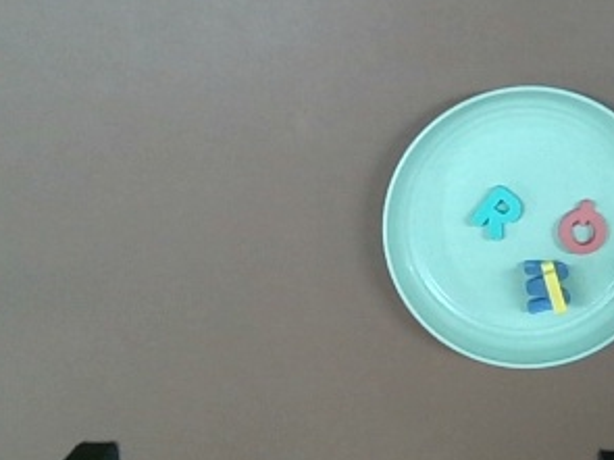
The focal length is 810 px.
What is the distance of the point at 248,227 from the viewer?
1.988 ft

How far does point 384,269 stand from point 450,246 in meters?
0.052

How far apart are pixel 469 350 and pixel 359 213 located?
12.6 centimetres

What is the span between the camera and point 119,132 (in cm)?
60.8

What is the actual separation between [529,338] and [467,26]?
0.746ft

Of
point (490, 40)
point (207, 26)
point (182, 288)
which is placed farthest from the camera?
point (182, 288)

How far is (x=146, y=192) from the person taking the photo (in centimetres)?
61.5

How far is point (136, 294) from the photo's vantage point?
0.635 m

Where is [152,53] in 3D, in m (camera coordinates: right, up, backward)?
(-0.109, 0.128, -0.591)

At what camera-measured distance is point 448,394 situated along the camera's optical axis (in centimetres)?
60.6

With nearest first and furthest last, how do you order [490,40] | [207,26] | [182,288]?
[490,40] < [207,26] < [182,288]

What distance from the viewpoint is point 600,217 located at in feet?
1.802

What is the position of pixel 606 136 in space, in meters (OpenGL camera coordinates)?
(0.206, 0.064, -0.531)

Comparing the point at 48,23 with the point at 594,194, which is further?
the point at 48,23

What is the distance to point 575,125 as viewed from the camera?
53.7cm

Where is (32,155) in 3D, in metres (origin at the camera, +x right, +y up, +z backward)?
(-0.201, 0.057, -0.625)

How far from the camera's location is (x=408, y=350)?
1.982 feet

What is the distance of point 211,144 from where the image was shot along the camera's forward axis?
1.961 feet

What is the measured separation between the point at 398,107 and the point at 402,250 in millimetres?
102

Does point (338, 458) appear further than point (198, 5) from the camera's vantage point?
Yes

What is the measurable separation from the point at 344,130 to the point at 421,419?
22.6cm

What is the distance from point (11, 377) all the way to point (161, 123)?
0.782 feet

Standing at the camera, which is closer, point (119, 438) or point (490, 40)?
point (490, 40)
